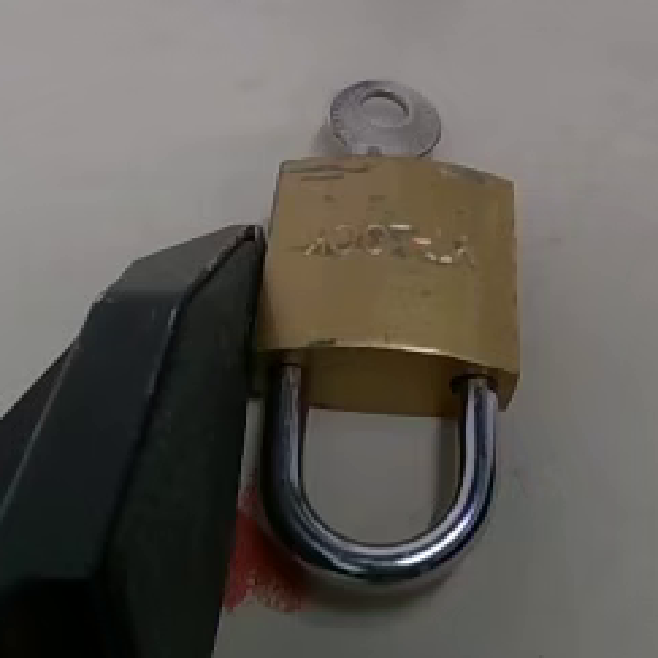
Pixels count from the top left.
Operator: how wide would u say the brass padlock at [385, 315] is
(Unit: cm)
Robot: ~2.2 centimetres.
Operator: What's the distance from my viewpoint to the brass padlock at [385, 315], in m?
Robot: ~0.087 metres.
